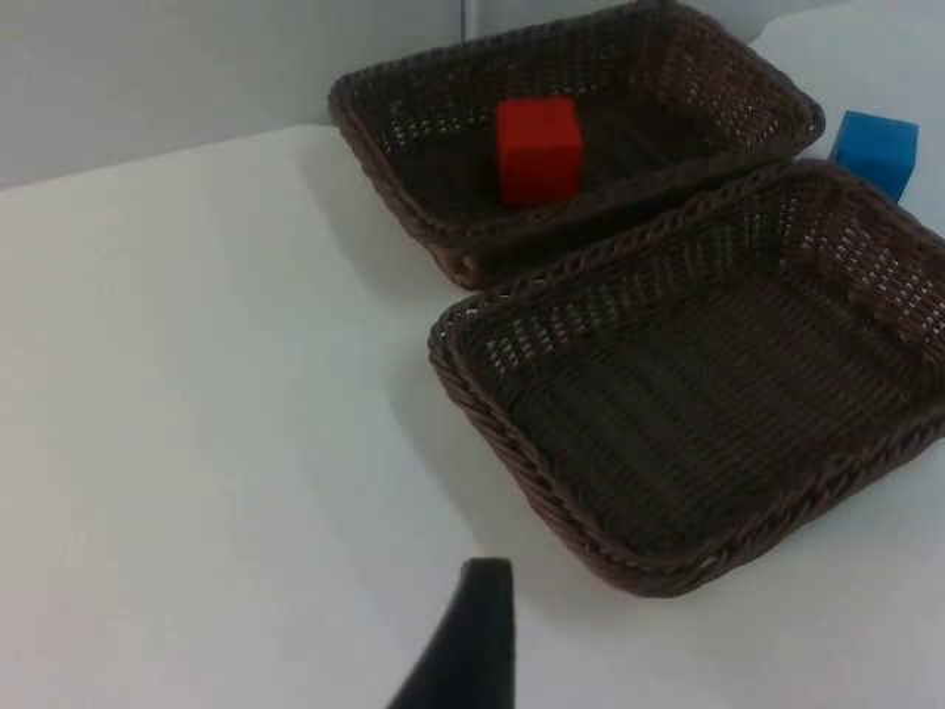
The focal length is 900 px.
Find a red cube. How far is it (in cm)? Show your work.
Pixel: (539, 148)
Edges: (498, 152), (582, 152)
Apparent size = 582 − 498 = 84 px
Real size ≈ 5.3 cm
Depth = focal length × real size / apparent size = 900 × 5.3 / 84 = 56.8 cm
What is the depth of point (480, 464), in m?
0.493
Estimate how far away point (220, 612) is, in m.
0.437
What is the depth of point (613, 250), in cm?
51.3
